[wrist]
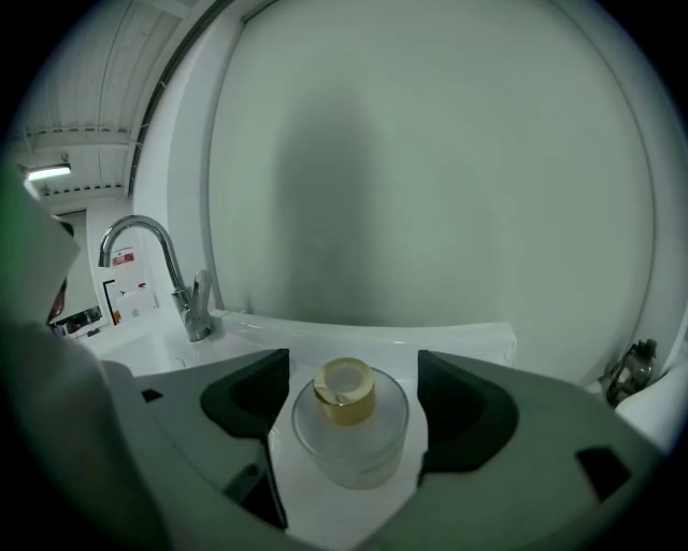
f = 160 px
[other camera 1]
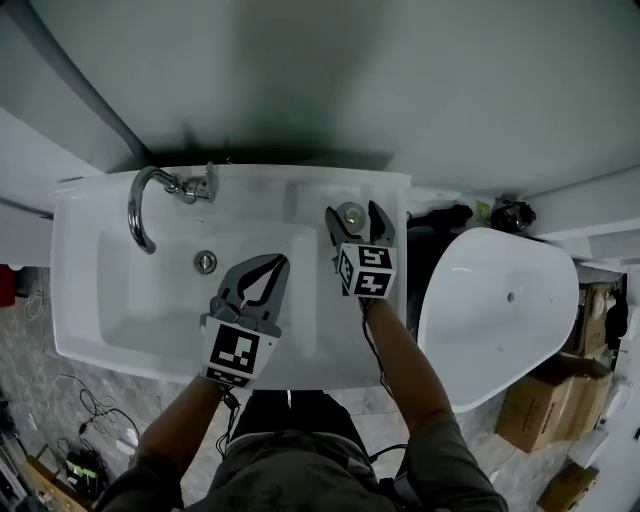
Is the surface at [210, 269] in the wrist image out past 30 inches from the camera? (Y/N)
N
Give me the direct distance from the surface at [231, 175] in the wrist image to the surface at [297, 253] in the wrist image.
13.6 inches
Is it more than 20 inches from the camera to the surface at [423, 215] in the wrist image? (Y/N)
N
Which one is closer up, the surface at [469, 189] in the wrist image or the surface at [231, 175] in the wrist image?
the surface at [469, 189] in the wrist image
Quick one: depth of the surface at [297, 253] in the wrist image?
14.0 inches
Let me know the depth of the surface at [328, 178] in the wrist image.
11.5 inches
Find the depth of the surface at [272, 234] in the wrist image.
14.6 inches
